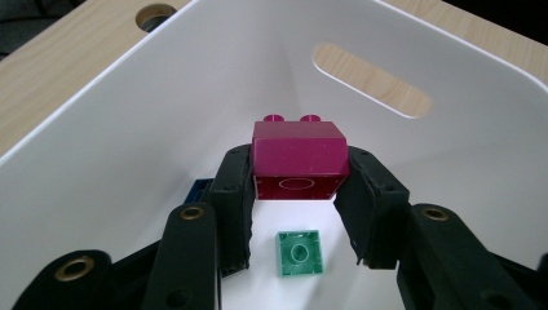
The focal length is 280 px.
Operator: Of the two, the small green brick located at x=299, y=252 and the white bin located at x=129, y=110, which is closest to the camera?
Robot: Closer: the white bin
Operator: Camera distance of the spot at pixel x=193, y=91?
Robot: Close to 17 centimetres.
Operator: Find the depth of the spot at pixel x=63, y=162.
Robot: Approximately 12 centimetres.
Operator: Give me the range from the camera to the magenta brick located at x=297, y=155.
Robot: The camera is 9 centimetres from the magenta brick located at x=297, y=155.
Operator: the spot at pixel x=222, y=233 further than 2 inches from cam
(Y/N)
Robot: Y
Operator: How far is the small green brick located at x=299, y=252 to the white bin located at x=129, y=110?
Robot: Straight line: 15 centimetres.
